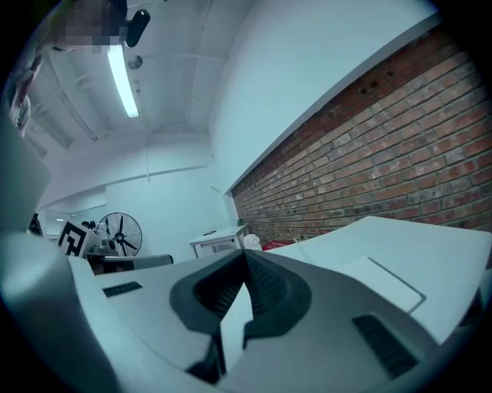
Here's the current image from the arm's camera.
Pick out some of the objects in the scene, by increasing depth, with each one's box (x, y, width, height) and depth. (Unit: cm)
1. red object: [262, 240, 32, 11], 116.4 cm
2. white side table: [189, 224, 59, 34], 136.8 cm

